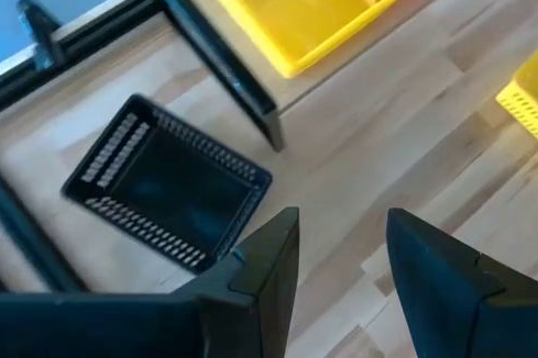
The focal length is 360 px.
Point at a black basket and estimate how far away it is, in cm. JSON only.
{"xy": [167, 193], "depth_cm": 37.1}
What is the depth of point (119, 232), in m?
0.36
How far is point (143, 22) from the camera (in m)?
0.40
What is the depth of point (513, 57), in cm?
45.5
